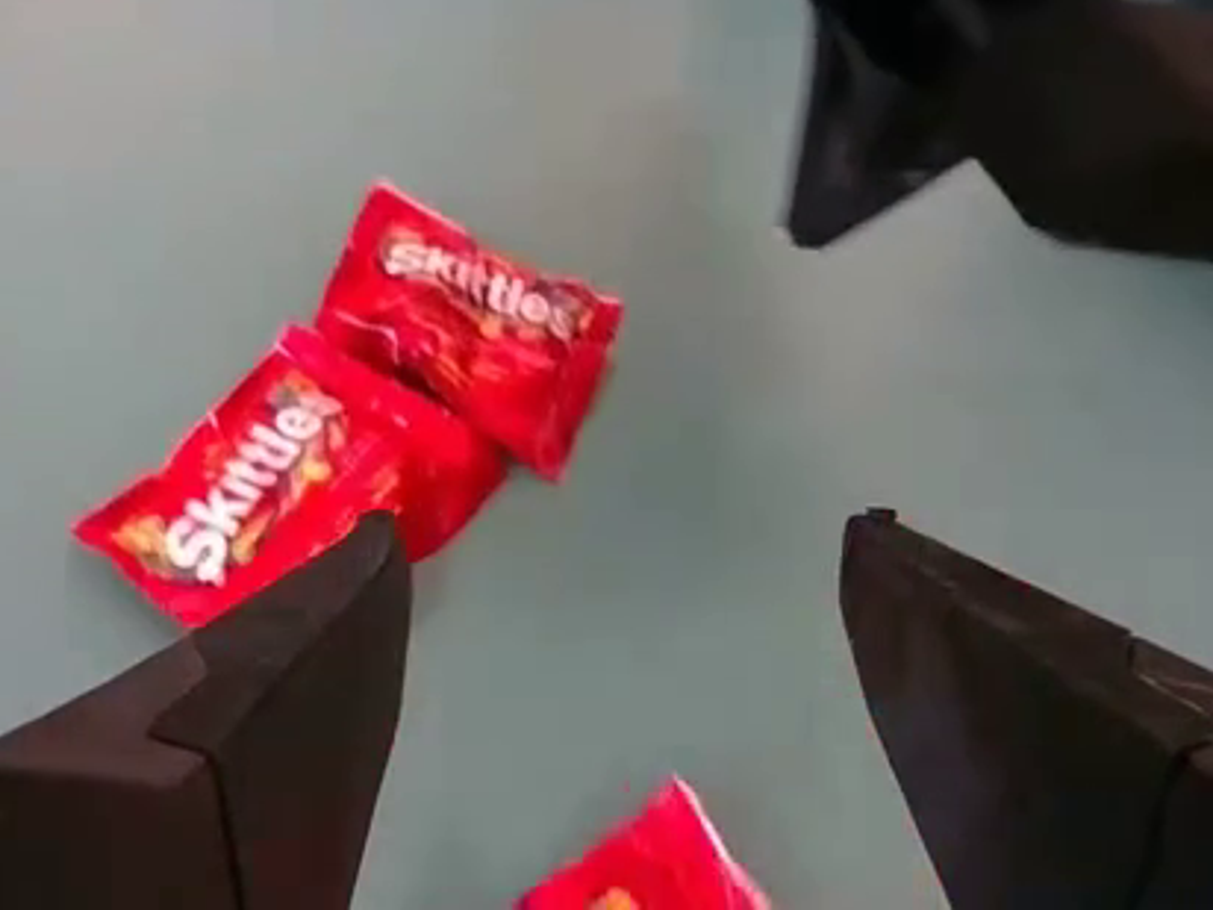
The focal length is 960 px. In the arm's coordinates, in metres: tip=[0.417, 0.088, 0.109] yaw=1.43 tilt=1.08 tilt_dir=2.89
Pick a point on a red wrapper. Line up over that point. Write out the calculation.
Red wrapper: at (493, 331)
Spot straight below the gripper: (490, 840)
Offset right in the picture ≈ -0.006 m
Offset up in the picture ≈ 0.128 m
Picture right, in the arm's axes = (cos(yaw), sin(yaw)) = (cos(1.43), sin(1.43)) = (0.140, 0.990)
Picture up, in the arm's axes = (-sin(yaw), cos(yaw)) = (-0.990, 0.140)
Move = offset right × picture right + offset up × picture up = -0.006 × (0.140, 0.990) + 0.128 × (-0.990, 0.140) = (-0.128, 0.012) m
New position = tip + move = (0.417, 0.088) + (-0.128, 0.012) = (0.289, 0.100) m
Distance to move = √((-0.128)² + 0.012²) = 0.129 m
Lined up before moving (within 0.02 m)? 0.129 ≥ 0.02, so no
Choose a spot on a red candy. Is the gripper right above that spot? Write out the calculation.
Red candy: at (316, 449)
Spot straight below the gripper: (490, 840)
Offset right in the picture ≈ -0.047 m
Offset up in the picture ≈ 0.081 m
Picture right, in the arm's axes = (cos(yaw), sin(yaw)) = (cos(1.43), sin(1.43)) = (0.140, 0.990)
Picture up, in the arm's axes = (-sin(yaw), cos(yaw)) = (-0.990, 0.140)
Move = offset right × picture right + offset up × picture up = -0.047 × (0.140, 0.990) + 0.081 × (-0.990, 0.140) = (-0.087, -0.035) m
New position = tip + move = (0.417, 0.088) + (-0.087, -0.035) = (0.330, 0.053) m
Distance to move = √((-0.087)² + (-0.035)²) = 0.094 m
Lined up (within 0.02 m)? 0.094 ≥ 0.02, so no
